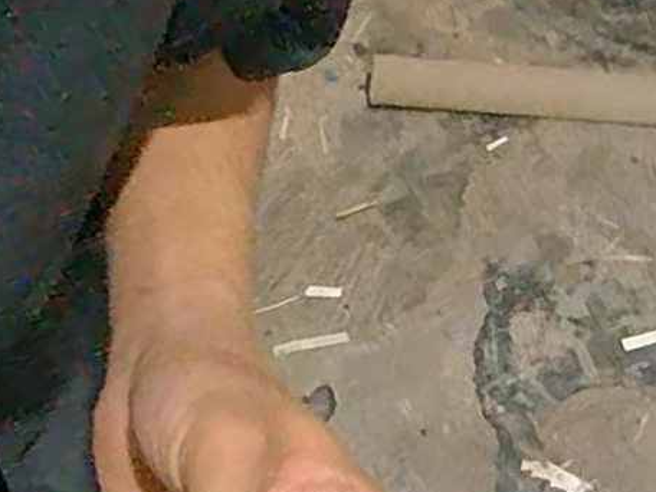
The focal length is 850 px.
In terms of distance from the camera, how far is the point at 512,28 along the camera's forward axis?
1.63m

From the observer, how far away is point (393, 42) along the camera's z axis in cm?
163.7

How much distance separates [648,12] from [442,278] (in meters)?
0.68

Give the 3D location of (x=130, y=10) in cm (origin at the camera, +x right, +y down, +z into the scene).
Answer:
(-5.9, -7.1, 28.1)

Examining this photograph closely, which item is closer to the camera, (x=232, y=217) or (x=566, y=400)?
(x=232, y=217)

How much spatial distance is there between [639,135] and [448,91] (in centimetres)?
35.4

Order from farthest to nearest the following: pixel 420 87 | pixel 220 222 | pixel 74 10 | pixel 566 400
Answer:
pixel 420 87 → pixel 566 400 → pixel 220 222 → pixel 74 10

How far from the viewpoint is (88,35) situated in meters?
0.28

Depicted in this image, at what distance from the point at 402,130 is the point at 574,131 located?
1.009 ft

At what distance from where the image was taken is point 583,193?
1.43 m

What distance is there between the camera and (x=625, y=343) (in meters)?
1.30

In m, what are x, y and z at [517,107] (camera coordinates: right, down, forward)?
(0.347, -0.250, 1.552)

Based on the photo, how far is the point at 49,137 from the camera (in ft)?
0.99

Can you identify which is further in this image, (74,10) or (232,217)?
(232,217)

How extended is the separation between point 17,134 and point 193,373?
0.11m

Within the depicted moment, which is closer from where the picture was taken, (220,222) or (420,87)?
(220,222)

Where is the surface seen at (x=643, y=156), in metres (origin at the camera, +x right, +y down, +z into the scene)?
(0.547, -0.155, 1.443)

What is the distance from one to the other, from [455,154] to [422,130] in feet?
0.26

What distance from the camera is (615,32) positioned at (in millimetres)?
1612

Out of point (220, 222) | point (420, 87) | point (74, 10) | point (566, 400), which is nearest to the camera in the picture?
point (74, 10)

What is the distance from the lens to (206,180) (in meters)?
0.33

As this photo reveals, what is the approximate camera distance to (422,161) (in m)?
1.53

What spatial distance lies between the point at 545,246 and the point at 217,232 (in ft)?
3.78
